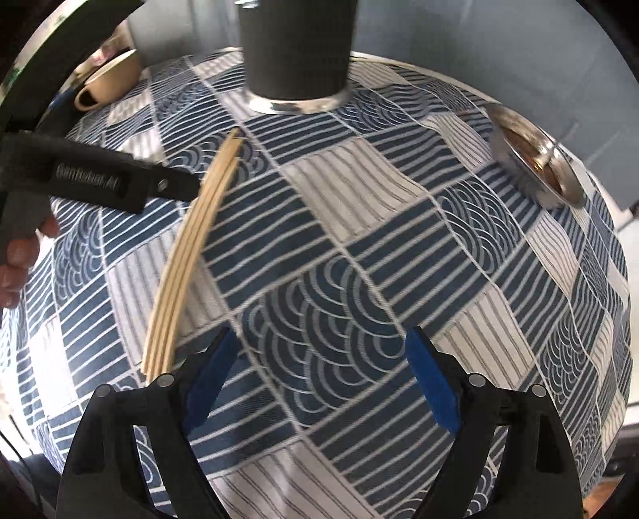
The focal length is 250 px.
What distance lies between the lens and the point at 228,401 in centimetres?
10.6

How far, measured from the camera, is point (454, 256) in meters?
0.143

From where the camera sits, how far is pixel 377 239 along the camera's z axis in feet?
0.472

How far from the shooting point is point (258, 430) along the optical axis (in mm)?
101

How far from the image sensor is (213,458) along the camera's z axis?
0.092m

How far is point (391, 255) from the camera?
0.140 meters

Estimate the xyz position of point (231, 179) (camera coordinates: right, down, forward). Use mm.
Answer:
(-61, -60, 157)

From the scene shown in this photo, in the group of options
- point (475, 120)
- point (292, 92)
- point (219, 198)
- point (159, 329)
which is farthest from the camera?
point (475, 120)

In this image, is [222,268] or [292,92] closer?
[222,268]

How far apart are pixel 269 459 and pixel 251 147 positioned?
8.15 inches

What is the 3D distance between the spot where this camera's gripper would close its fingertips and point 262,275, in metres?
0.045

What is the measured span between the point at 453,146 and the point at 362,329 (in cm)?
18.9

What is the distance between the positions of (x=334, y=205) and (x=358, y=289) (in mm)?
55

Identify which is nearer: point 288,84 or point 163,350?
point 163,350

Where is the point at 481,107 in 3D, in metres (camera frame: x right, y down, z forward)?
(0.226, -0.220, 0.233)

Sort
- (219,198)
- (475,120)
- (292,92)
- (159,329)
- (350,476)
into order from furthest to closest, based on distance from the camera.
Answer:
(475,120)
(292,92)
(219,198)
(159,329)
(350,476)

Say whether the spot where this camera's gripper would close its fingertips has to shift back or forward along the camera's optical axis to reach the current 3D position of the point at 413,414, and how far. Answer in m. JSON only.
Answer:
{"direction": "back", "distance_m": 0.022}

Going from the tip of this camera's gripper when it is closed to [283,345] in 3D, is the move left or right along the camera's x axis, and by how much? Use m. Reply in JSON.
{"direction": "left", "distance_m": 0.019}

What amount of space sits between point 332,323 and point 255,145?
0.471 ft

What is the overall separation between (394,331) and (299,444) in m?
0.078

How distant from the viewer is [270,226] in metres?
0.144

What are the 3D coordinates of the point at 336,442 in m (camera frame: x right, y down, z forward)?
(0.009, 0.089, 0.101)

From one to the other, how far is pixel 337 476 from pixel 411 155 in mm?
225

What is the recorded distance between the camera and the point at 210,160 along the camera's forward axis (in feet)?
0.541

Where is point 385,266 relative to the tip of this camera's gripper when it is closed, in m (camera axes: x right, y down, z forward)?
(0.037, -0.036, 0.008)

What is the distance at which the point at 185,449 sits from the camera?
0.132ft

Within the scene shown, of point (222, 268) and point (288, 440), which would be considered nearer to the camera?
point (288, 440)
